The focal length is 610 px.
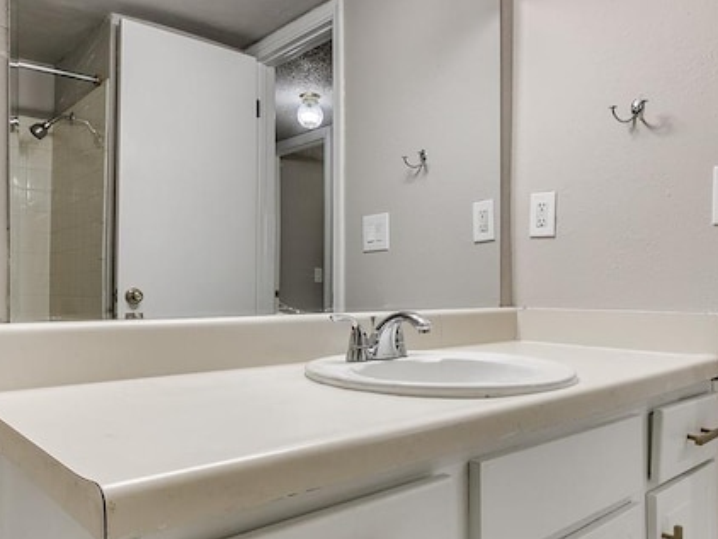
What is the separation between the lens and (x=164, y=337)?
0.92 m

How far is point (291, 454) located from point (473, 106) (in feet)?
4.01

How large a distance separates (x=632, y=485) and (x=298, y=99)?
2.93 ft

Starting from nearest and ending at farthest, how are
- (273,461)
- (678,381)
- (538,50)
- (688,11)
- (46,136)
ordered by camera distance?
1. (273,461)
2. (46,136)
3. (678,381)
4. (688,11)
5. (538,50)

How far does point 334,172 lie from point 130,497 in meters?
0.94

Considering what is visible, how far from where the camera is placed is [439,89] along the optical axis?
149 centimetres

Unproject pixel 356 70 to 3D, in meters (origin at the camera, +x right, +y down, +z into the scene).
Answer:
(-0.01, -0.42, 1.31)

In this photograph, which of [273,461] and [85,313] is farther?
[85,313]

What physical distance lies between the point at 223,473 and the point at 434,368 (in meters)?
0.70

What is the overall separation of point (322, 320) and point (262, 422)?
54 cm

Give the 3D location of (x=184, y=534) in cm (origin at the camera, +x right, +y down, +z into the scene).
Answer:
(-14, 21, 47)

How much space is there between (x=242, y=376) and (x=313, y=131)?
0.55 m

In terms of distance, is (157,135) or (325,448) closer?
(325,448)

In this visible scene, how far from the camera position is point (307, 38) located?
47.4 inches

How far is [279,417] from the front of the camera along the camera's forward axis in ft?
2.12

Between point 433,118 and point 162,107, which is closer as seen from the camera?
point 162,107

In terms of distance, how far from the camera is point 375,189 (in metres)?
1.36

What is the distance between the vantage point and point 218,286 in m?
1.05

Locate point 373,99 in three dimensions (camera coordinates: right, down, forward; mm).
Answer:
(30, -373, 1350)

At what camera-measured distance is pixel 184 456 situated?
1.60ft

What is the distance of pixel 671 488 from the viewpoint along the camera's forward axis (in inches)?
41.0

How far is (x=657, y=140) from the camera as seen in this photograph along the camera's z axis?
1.32 meters

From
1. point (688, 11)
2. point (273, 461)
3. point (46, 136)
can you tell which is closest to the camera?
point (273, 461)
